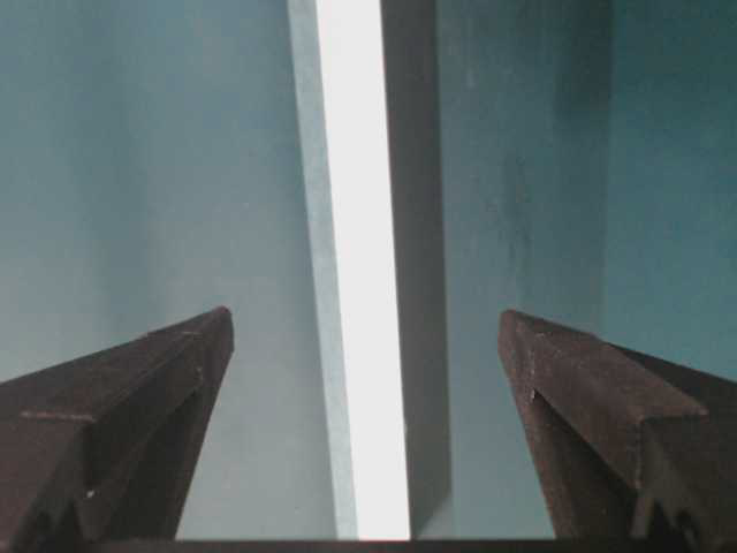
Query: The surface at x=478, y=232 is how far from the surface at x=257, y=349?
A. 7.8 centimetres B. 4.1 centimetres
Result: A
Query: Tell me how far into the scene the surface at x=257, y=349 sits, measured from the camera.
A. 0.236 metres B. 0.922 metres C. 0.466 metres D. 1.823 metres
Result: A
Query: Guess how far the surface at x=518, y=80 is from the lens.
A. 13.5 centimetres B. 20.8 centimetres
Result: B
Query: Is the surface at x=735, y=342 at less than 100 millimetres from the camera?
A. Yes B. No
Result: B
